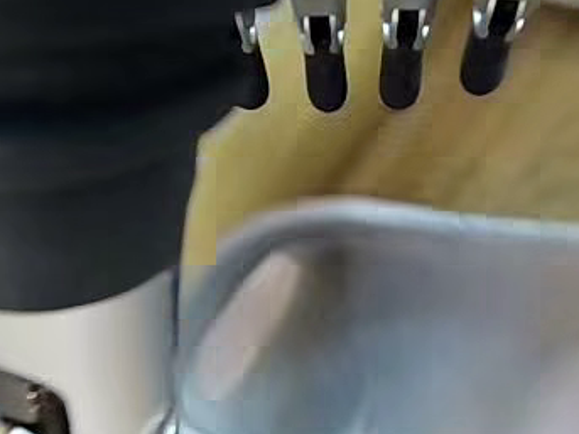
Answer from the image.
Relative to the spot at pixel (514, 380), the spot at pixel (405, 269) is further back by 3.5 cm.
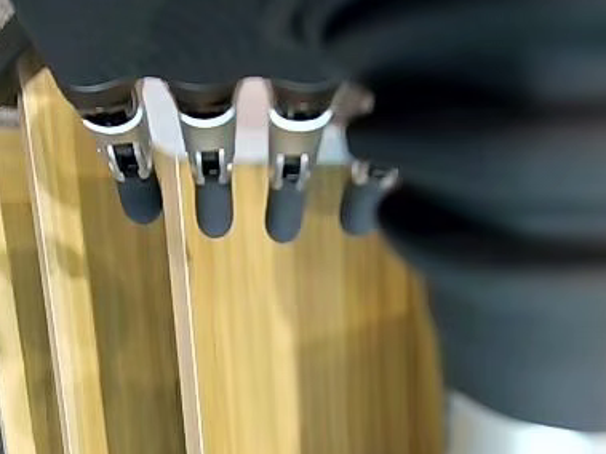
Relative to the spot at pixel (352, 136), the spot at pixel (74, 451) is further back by 26.4 cm.
